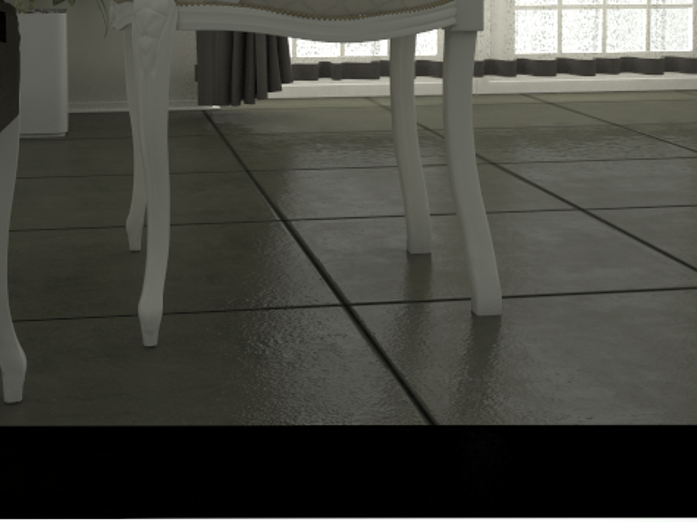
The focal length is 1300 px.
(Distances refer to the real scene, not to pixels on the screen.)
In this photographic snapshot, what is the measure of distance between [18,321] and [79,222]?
0.68 meters

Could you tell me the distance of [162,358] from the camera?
1.73m

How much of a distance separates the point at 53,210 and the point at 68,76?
1.31 metres

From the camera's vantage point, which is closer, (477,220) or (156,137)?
(156,137)

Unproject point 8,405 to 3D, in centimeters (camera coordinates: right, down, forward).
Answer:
(-40, 17, 155)

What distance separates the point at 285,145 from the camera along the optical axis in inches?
138

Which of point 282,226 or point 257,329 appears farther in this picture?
point 282,226

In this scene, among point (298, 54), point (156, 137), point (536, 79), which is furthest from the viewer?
point (536, 79)

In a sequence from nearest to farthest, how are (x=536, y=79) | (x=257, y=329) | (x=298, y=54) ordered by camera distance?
1. (x=257, y=329)
2. (x=298, y=54)
3. (x=536, y=79)

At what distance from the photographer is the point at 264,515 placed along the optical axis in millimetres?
1516

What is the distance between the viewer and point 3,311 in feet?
4.95

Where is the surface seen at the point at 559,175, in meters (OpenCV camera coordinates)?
(0.50, -0.20, 3.08)

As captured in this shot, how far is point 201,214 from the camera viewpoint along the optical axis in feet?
8.59

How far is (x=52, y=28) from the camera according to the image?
3.59 m

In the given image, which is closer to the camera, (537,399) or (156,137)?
(537,399)

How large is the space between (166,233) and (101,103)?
2591 mm

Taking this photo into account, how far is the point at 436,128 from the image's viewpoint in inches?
152

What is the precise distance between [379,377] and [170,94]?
2.78 m

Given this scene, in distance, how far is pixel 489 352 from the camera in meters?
1.76

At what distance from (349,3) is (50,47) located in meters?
2.06

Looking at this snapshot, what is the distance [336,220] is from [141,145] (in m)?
0.89

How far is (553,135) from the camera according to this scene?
3.72 m

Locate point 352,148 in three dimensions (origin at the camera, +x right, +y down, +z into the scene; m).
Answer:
(0.01, -0.30, 3.47)
